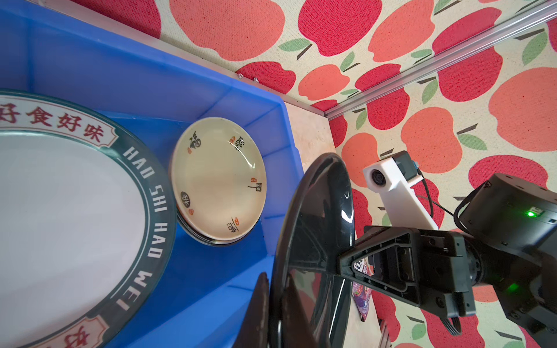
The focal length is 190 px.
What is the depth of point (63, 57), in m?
0.136
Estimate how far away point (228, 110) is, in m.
0.277
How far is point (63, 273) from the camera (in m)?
0.142
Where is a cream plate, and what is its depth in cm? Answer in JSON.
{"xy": [217, 180], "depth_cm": 26.6}
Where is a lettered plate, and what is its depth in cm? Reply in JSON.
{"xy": [75, 211], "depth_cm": 15.5}
